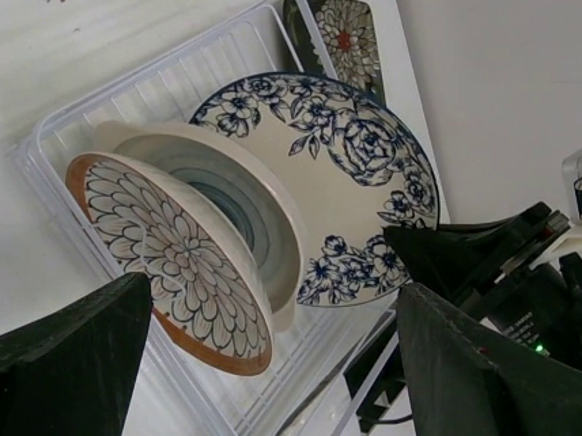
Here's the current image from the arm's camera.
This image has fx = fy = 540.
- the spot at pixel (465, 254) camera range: 37.7 cm
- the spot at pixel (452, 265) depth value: 38.9 cm
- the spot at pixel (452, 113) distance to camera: 89.7 cm
